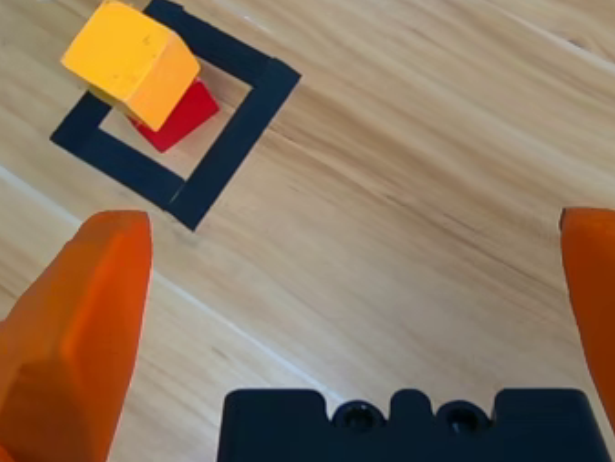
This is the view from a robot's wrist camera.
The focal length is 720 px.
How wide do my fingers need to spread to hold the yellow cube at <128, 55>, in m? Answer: 0.053
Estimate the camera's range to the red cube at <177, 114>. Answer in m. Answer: 0.363
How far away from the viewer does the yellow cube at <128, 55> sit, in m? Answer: 0.314
